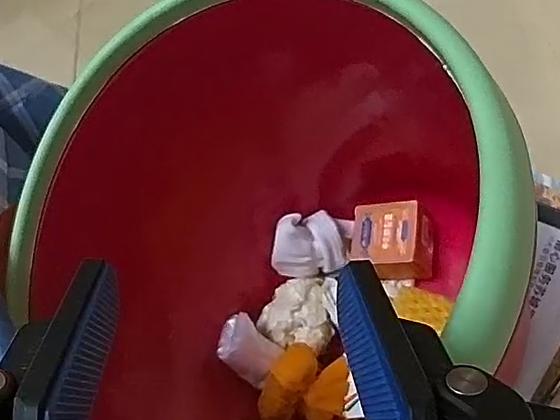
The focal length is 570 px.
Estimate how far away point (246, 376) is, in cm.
36.1
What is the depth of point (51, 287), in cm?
28.0
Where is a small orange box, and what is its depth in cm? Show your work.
Location: (393, 239)
Edges: (391, 202), (391, 280)
Size in pixels = 280 - 202 = 78 px
Physical size: about 5.4 cm
Distance from the camera = focal length * physical size / size in pixels = 570 * 5.4 / 78 = 39.5 cm
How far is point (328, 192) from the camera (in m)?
0.400
